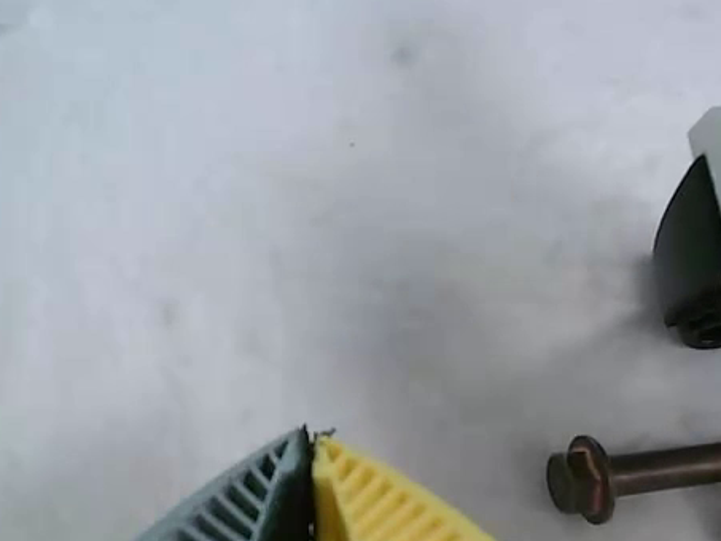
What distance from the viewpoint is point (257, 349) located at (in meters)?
0.22

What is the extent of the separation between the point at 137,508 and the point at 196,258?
3.13 inches

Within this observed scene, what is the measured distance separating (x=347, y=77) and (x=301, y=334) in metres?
0.10

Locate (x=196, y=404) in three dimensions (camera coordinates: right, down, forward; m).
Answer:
(-0.048, 0.039, 0.208)

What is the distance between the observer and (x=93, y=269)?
0.774 feet

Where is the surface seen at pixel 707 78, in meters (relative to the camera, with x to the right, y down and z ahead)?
(0.123, -0.068, 0.260)

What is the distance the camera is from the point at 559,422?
7.80 inches

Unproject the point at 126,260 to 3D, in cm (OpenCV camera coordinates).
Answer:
(-7.7, -0.3, 23.7)

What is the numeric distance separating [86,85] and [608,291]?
0.20 metres

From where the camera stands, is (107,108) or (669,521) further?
(107,108)

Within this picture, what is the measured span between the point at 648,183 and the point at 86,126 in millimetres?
198

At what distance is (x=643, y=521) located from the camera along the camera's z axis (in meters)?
0.18

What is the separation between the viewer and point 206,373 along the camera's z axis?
21.3 cm

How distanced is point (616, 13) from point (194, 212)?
175 millimetres

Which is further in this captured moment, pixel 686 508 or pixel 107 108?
pixel 107 108

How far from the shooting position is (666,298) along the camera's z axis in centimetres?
19.7

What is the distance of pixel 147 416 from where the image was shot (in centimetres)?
20.8

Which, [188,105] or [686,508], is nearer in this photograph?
[686,508]

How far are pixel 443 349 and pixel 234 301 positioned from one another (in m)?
0.07

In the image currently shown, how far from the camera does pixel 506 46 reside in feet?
0.89

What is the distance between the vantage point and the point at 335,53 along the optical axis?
0.900ft
